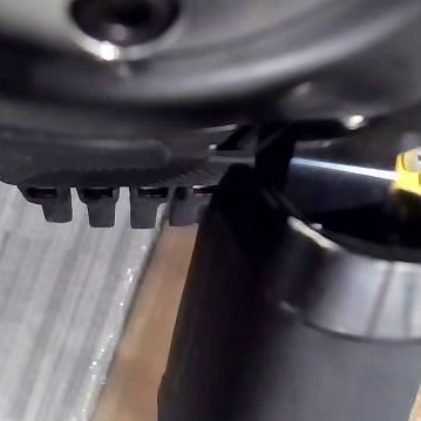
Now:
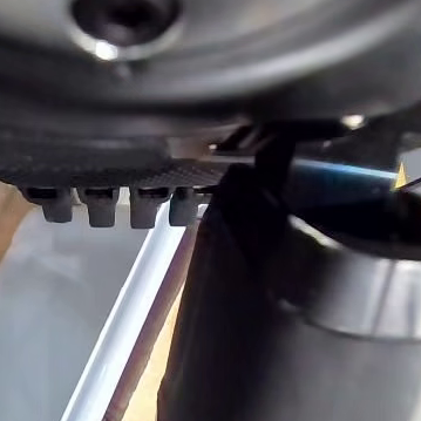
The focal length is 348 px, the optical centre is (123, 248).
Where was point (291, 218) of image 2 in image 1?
on the gripper
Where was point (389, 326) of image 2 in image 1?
moved
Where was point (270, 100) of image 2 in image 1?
on the gripper
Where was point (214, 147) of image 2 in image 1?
on the gripper
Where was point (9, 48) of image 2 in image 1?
on the gripper
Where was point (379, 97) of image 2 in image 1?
on the gripper
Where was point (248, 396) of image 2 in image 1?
on the gripper
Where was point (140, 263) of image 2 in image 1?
out of view
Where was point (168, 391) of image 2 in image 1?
on the gripper
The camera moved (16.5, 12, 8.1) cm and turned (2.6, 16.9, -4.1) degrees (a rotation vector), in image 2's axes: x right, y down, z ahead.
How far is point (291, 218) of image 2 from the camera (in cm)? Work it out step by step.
Same point in image 1: it moves with the camera, so can't triangulate
Depth by eye ≈ 4.6 cm
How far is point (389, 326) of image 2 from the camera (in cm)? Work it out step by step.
Same point in image 1: it moved, so can't triangulate
Depth by eye ≈ 4.1 cm
